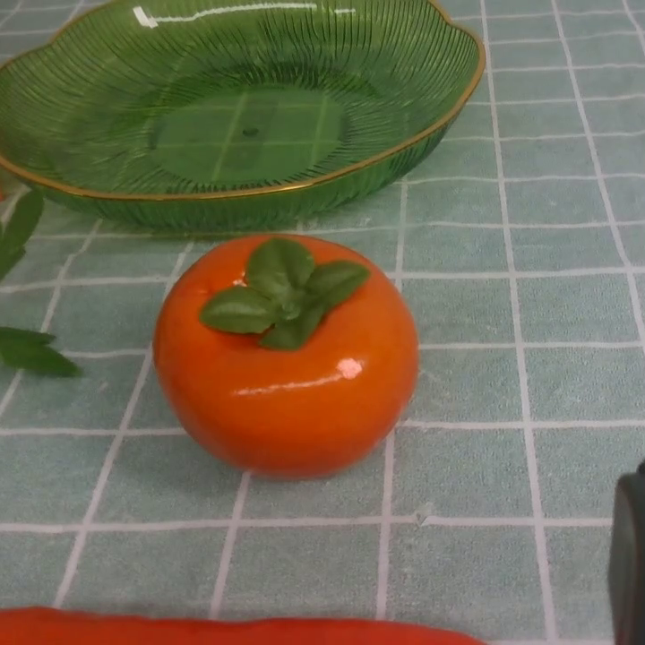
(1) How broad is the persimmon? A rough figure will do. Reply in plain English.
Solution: 85 millimeters, roughly.
